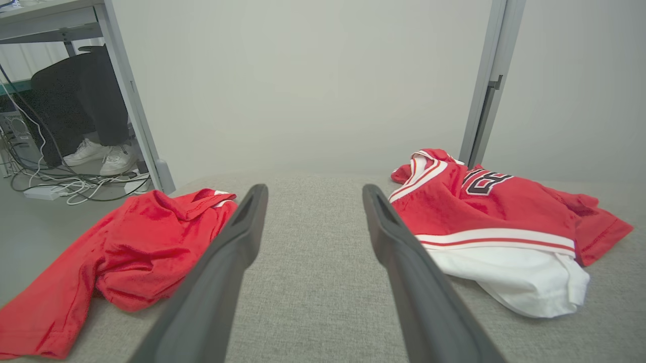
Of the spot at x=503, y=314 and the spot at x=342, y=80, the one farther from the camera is the spot at x=342, y=80.
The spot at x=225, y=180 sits 458 mm from the camera.
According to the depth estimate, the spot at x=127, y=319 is 208 mm from the camera.
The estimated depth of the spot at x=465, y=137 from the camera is 657 mm.
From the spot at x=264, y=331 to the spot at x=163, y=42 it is 783 mm.
